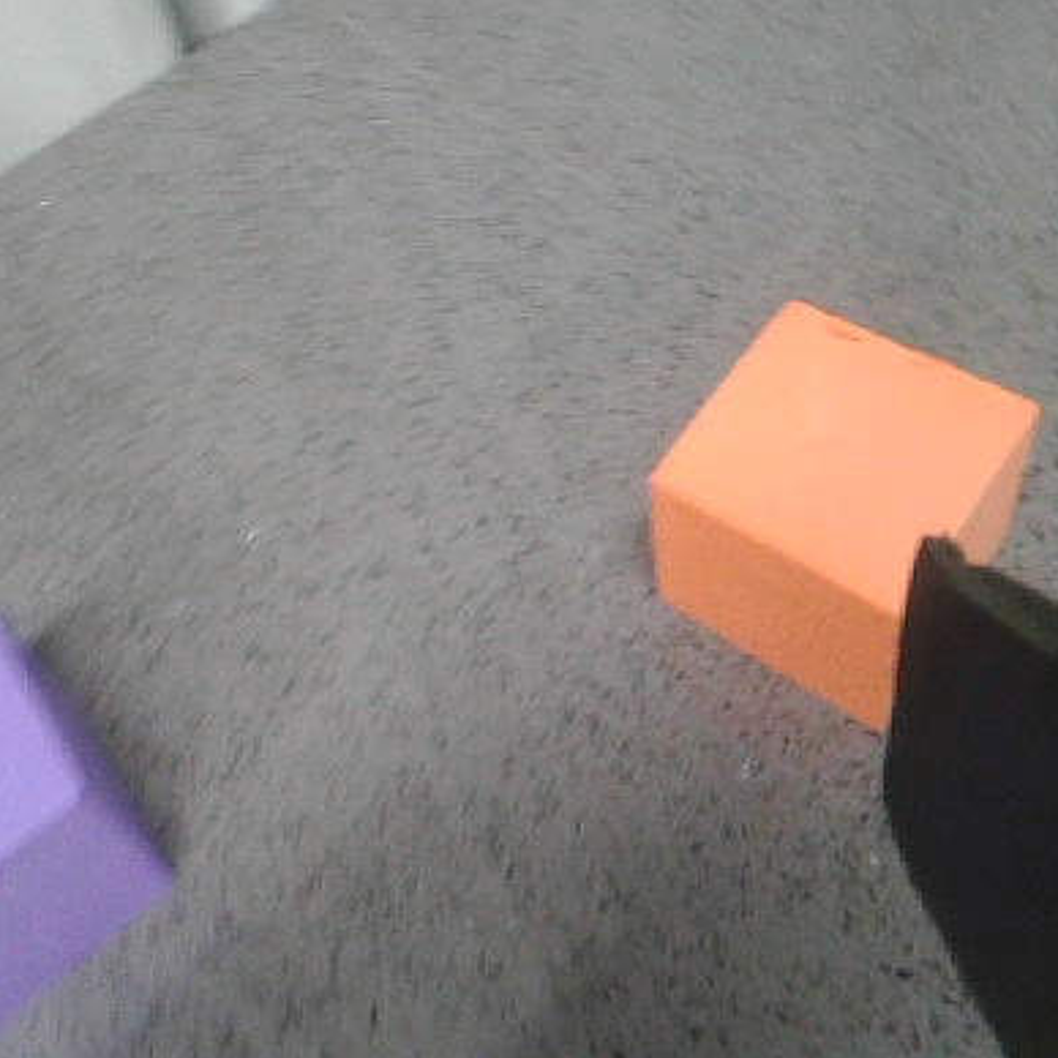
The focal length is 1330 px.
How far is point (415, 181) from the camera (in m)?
0.452
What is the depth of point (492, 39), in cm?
49.0
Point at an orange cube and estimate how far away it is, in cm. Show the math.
Position in the image: (841, 448)
Edge pixels: (743, 645), (923, 353)
Size in pixels = √((923 - 743)² + (645 - 353)²) = 343 px
Actual size ≈ 8.1 cm
Depth = focal length × actual size / size in pixels = 1330 × 8.1 / 343 = 31.4 cm
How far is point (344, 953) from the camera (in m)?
0.301
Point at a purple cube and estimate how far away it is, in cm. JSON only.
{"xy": [28, 860], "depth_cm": 27.4}
